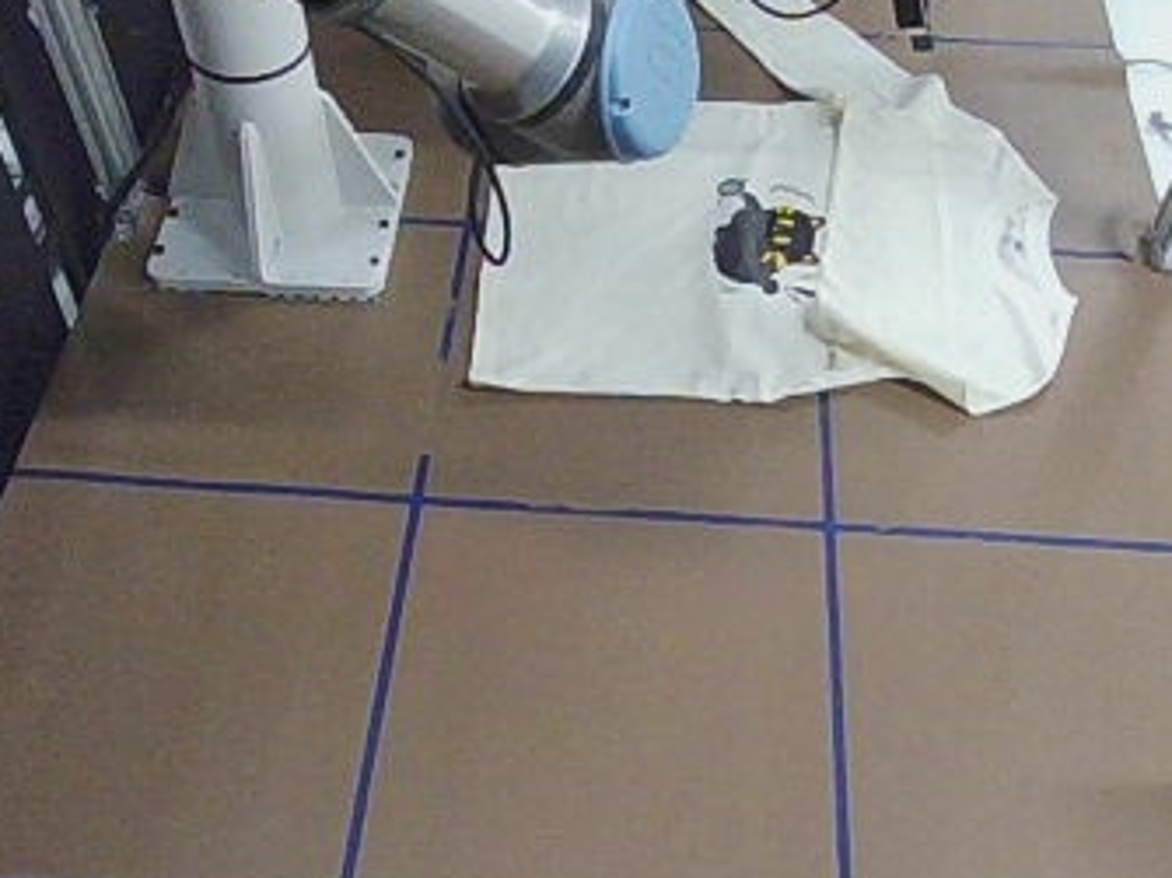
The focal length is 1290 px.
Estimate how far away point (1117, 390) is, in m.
1.339
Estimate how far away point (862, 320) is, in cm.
138.1
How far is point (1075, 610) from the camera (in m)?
1.186
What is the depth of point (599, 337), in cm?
136.8
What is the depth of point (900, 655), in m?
1.155
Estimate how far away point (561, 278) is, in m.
1.422
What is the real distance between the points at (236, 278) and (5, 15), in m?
0.327
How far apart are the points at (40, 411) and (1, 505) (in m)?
0.126
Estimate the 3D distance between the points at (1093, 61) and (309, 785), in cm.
133.1
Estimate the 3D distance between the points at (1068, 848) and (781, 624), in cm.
30.3
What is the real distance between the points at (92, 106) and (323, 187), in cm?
24.6
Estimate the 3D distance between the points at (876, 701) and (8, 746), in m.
0.746
